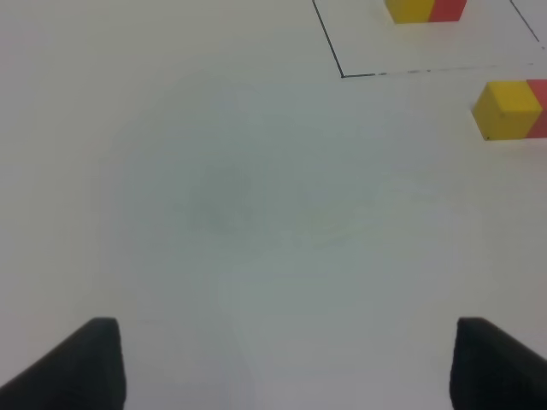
1. Quick sanity check: is the yellow cube closer than 200 mm to the end effector tips?
no
